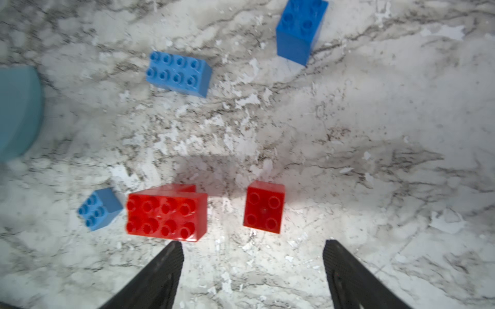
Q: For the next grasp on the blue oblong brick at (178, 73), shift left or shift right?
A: Left, judging by the image.
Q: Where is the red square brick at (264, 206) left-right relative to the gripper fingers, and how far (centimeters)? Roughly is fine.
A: Looks like 1 cm right.
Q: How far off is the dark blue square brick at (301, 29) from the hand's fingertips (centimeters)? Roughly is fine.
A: 15 cm.
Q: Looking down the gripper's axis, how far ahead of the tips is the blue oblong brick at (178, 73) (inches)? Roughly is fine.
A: Close to 5 in.
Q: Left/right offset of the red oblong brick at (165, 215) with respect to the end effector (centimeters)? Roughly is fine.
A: 7 cm left, approximately.
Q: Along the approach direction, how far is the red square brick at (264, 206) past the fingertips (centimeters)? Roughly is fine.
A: About 5 cm, forward only.
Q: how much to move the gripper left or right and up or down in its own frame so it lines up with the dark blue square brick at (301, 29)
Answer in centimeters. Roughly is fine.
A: It's 4 cm right and 11 cm up.
